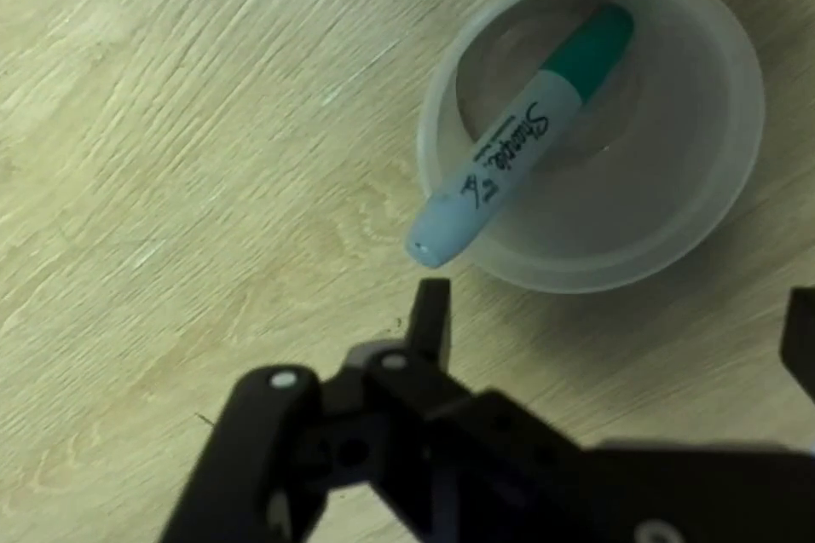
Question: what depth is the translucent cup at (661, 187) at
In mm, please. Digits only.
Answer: 288

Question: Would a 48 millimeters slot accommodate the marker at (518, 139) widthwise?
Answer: yep

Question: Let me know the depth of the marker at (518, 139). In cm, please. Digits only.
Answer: 23.4

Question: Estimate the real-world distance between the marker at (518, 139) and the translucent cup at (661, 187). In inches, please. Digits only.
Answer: 3.5

